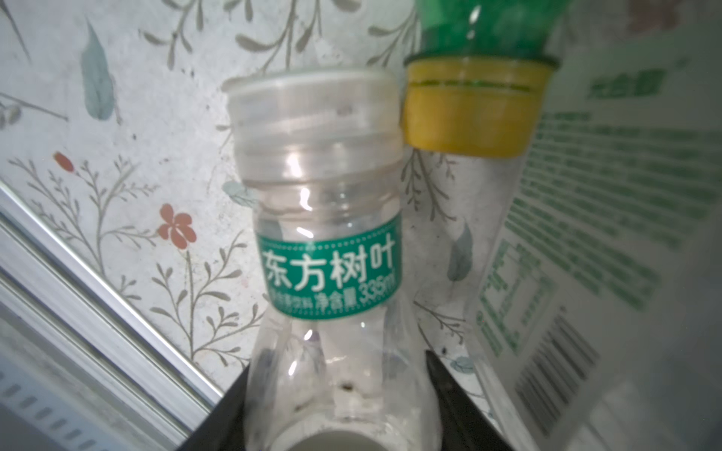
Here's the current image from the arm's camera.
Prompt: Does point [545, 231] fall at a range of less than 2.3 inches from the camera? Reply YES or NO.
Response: NO

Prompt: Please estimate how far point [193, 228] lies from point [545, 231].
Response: 5.2 inches

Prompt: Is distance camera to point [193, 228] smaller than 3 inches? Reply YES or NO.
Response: NO

